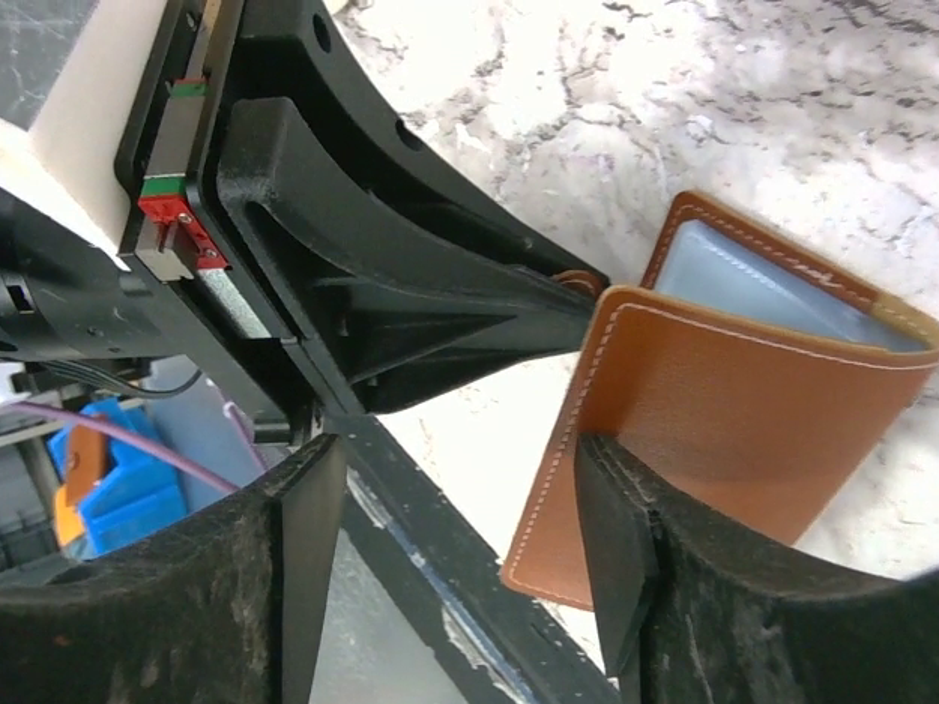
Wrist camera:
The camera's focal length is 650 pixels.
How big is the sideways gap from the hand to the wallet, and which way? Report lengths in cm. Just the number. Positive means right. +5.9
